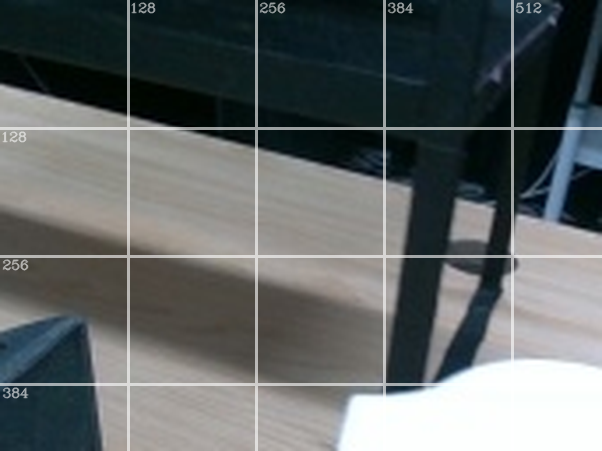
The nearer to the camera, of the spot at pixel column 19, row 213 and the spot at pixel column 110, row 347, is the spot at pixel column 110, row 347.
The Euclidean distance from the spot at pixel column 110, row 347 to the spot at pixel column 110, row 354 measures 0.5 cm.
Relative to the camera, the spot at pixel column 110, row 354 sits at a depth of 30.0 cm.
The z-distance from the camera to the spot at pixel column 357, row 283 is 36.2 cm.
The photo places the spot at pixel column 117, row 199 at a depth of 43.9 cm.
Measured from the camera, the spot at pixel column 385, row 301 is 34.9 cm away.
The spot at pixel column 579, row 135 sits 161.2 cm from the camera.
